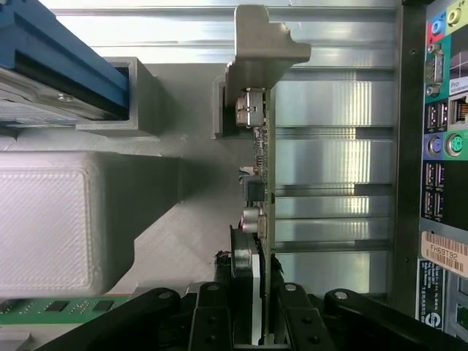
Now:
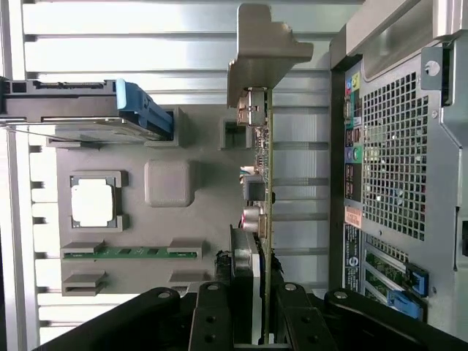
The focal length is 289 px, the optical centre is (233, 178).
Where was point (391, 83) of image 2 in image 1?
out of view
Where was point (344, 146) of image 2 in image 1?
[421, 133]
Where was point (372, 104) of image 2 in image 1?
out of view
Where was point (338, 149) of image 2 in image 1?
[411, 138]
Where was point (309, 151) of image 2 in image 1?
[357, 142]
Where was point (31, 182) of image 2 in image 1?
out of view
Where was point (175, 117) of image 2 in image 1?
[132, 78]
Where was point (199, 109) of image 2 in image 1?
[180, 71]
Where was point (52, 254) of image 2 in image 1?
out of view
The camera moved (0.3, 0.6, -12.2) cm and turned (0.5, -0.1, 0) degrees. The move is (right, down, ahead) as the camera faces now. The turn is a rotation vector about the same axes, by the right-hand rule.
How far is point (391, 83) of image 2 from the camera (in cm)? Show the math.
In image 1: out of view, so can't triangulate
Depth by eye ≈ 21.7 cm
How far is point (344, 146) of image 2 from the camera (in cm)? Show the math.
In image 1: (421, 133)
Lens distortion: small
Without the rotation = (421, 133) rotated by (-0.5, 0.1, 0) degrees = (421, 136)
Parallax in x = 421 - 344 = 77 px
Pixels from centre = 421 - 233 = 188 px
Depth = (focal length × move right - pixels from centre × move ahead) / parallax = (289 × 0.3 - 188 × (-12.2)) / 77 = (86.7 - (-2293.6)) / 77 = 2380.3 / 77 = 30.9 cm
